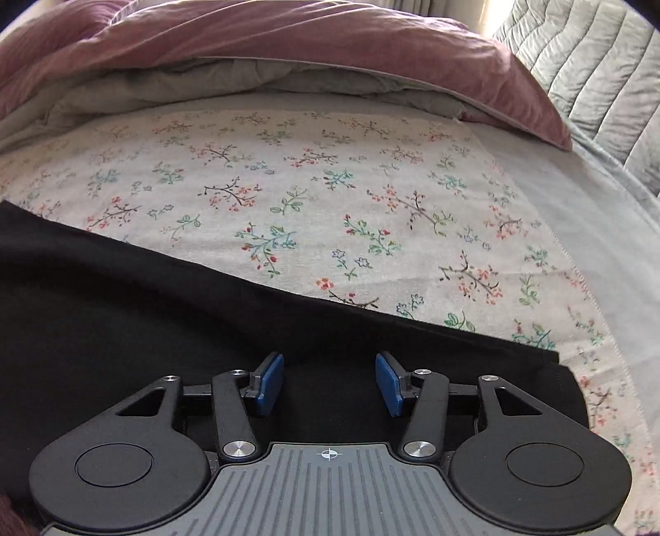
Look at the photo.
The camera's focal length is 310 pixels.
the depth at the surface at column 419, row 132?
382 mm
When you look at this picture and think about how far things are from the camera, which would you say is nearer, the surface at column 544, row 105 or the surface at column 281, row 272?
The surface at column 281, row 272
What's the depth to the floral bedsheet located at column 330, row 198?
252 mm
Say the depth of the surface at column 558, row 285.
218 mm
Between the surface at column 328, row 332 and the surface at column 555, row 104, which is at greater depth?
The surface at column 555, row 104
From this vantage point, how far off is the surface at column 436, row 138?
376 mm
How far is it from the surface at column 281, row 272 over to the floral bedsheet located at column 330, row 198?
93 mm
